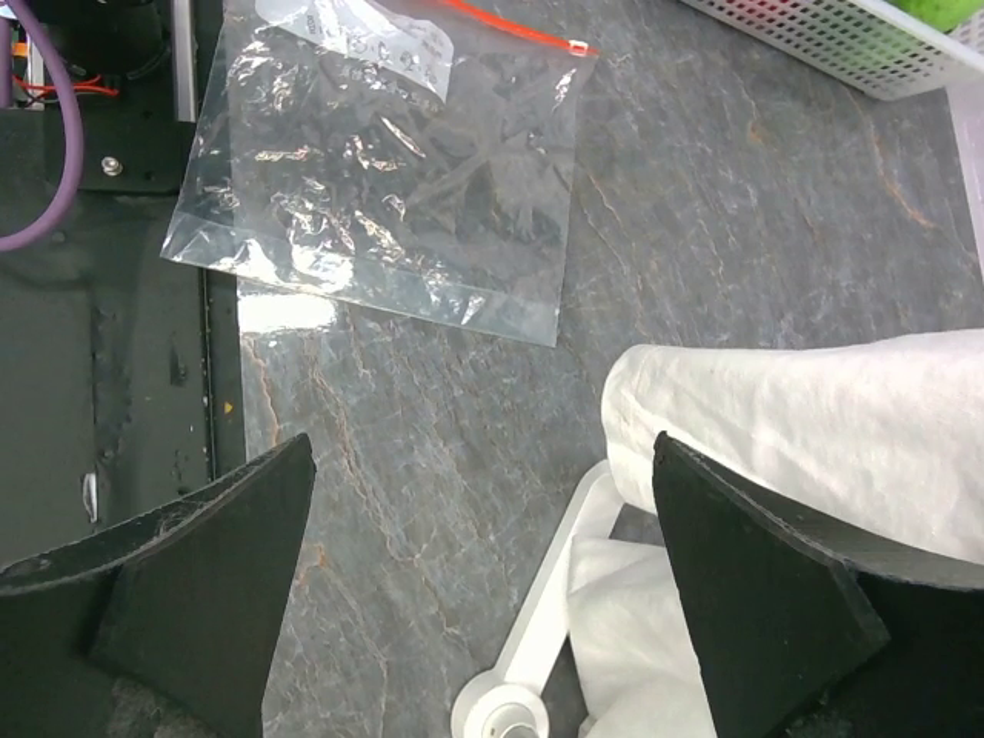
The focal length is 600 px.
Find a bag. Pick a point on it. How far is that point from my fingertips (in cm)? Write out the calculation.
Where the fingertips would meet: pixel (481, 454), depth ≈ 14.9 cm
Bag: pixel (380, 162), depth ≈ 42.3 cm
Forward = object depth - fingertip depth = 42.3 - 14.9 = 27.4 cm
Right of the fingertips ≈ -7.5 cm
Down from the fingertips ≈ -16.8 cm
Distance = √(forward² + right² + down²) = √(27.4² + (-7.5)² + (-16.8)²) = 33.0 cm
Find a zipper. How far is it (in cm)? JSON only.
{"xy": [511, 29], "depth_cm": 47.0}
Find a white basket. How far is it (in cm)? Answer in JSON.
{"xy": [869, 45], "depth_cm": 50.2}
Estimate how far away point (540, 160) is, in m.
0.463
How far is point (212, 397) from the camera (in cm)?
37.0
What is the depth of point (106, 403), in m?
0.350
